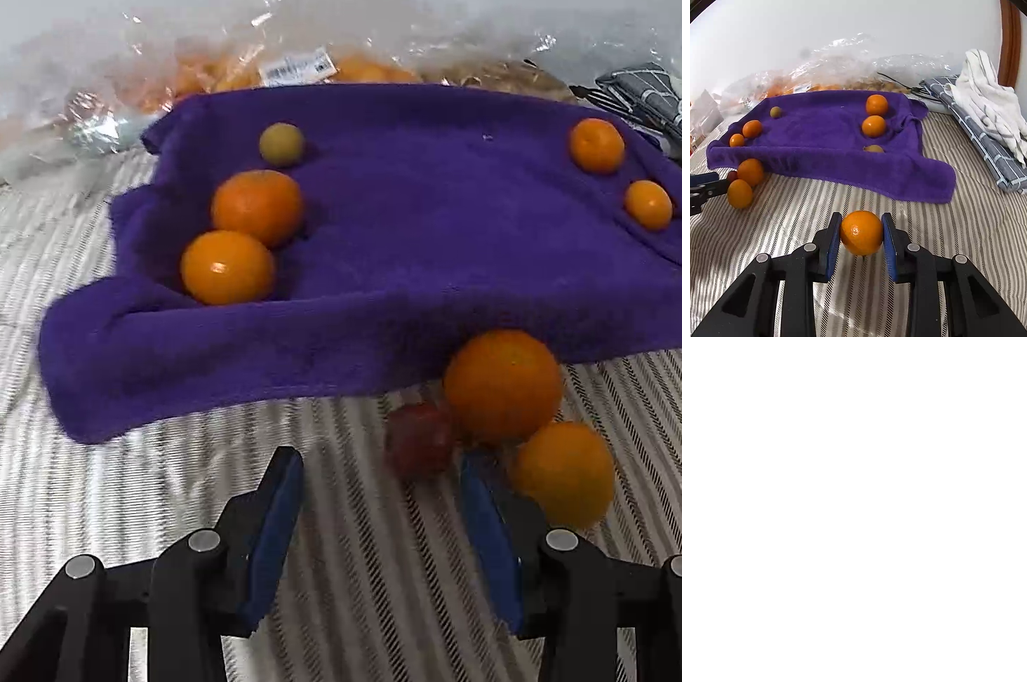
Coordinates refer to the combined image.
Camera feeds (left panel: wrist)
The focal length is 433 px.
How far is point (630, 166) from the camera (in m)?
0.270
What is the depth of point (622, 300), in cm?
14.7
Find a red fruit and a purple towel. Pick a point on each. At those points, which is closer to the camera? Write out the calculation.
Red fruit: at (421, 438), depth ≈ 12.3 cm
Purple towel: at (425, 255), depth ≈ 19.3 cm
Depths: 12.3 < 19.3
Answer: red fruit
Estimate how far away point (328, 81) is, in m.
0.287
